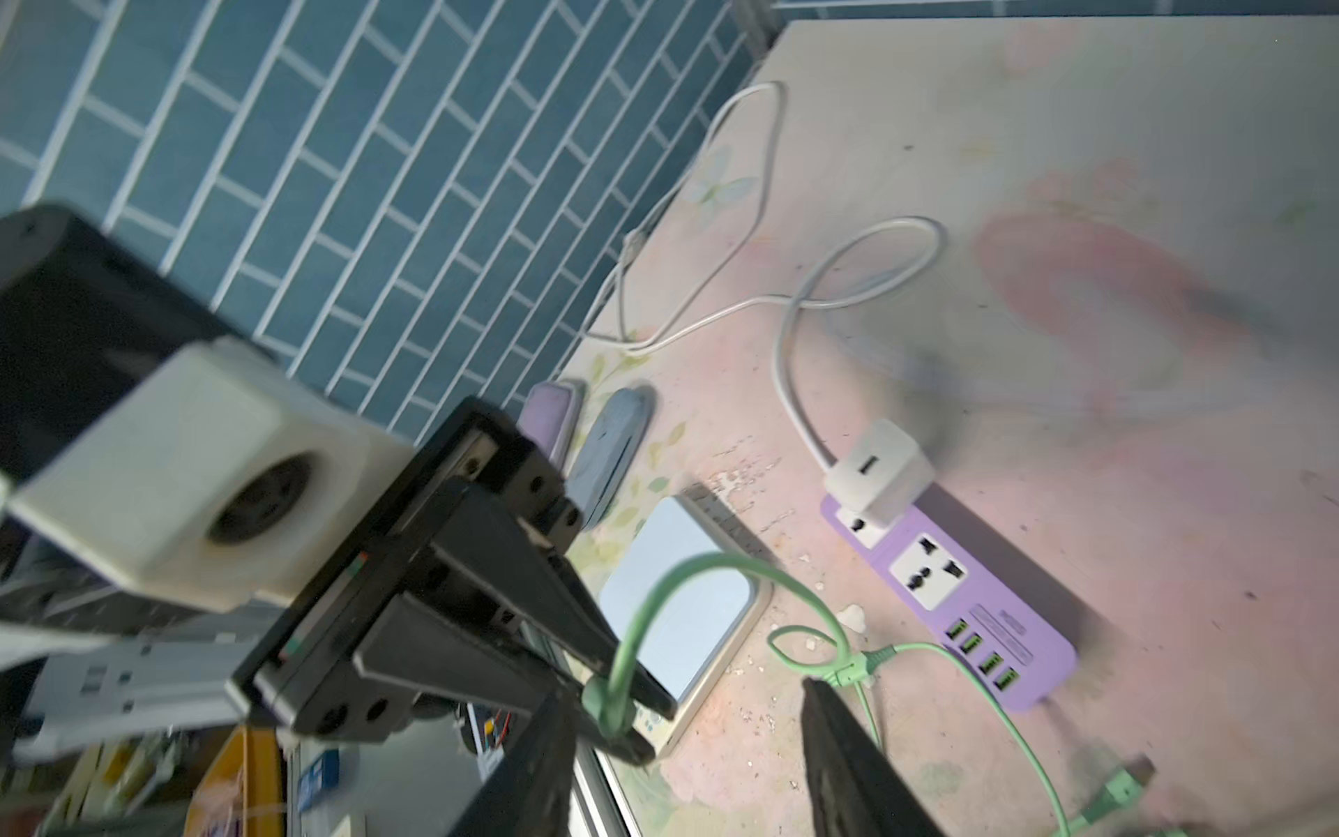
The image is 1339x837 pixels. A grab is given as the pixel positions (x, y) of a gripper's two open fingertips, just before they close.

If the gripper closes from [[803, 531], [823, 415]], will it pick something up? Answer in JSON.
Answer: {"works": false, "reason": "misses"}

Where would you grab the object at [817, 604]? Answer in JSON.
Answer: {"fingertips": [[743, 558], [816, 640]]}

